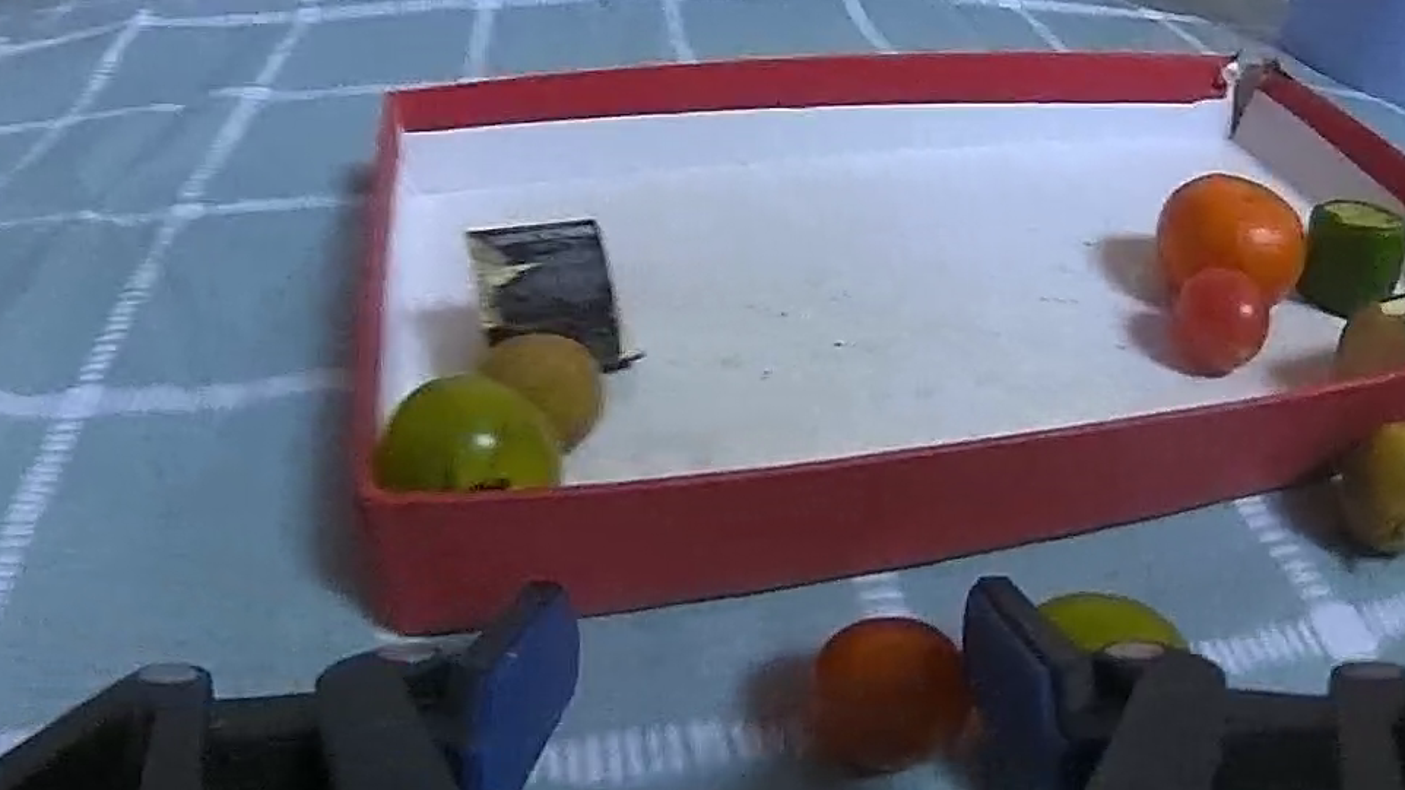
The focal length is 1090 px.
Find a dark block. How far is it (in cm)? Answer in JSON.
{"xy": [551, 286], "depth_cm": 22.8}
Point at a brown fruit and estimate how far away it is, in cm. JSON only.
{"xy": [551, 381], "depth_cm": 21.1}
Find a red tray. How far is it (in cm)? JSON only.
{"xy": [1099, 491], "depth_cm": 20.5}
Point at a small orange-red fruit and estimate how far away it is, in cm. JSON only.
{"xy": [890, 695], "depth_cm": 15.0}
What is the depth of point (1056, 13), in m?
0.546
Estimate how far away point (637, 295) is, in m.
0.279
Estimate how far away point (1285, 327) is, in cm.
28.9
